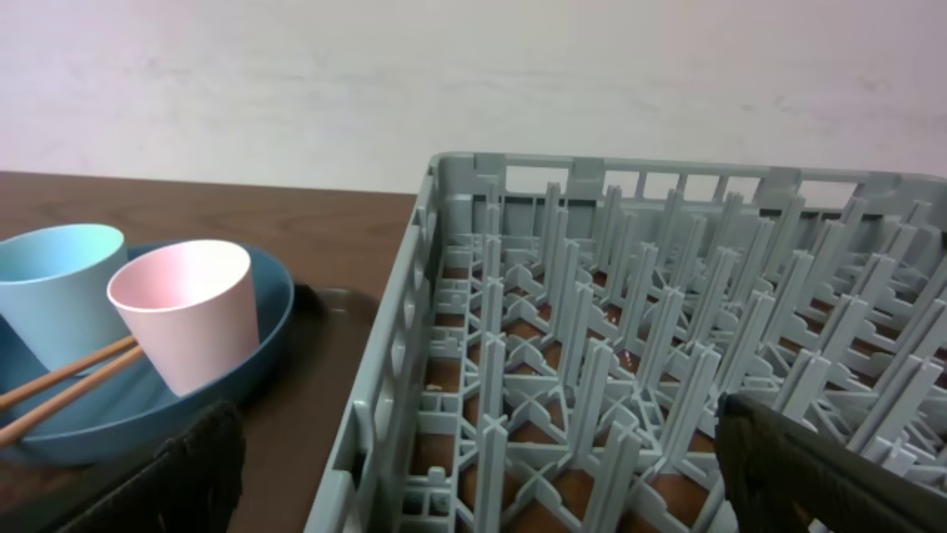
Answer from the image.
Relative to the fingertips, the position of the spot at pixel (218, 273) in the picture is higher.
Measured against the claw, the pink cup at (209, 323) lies left.
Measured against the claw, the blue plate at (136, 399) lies left.
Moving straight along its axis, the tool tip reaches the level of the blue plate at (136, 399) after 17 centimeters.
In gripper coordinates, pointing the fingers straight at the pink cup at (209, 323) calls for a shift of 15 centimeters left and 7 centimeters down.
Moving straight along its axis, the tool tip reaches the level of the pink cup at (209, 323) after 16 centimeters.
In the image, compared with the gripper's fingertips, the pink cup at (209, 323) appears higher.
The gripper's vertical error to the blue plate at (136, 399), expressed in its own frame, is 14 centimeters down.
